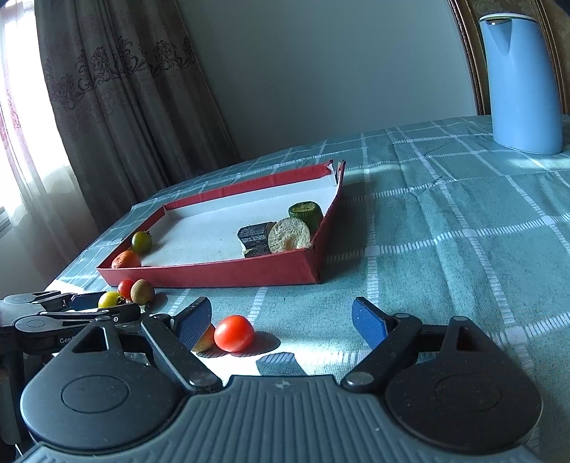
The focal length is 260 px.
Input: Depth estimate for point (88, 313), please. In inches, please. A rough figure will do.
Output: 7in.
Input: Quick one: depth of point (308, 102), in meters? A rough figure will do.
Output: 1.10m.
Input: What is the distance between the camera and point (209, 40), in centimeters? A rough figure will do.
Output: 108cm.
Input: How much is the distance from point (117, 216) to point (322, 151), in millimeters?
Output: 878mm.
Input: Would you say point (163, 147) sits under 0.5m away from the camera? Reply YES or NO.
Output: NO.
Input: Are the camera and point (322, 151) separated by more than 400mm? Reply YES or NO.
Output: YES.
